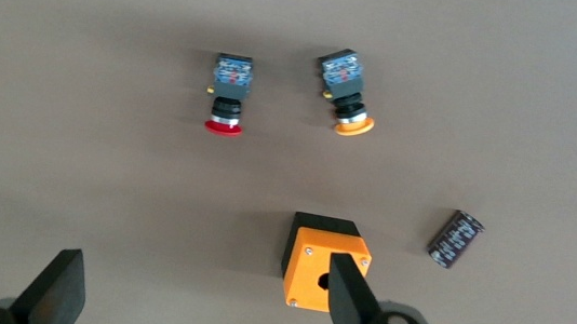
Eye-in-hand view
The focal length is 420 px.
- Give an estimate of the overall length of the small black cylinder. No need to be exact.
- Roughly 63 mm.
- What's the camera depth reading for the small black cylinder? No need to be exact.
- 460 mm.
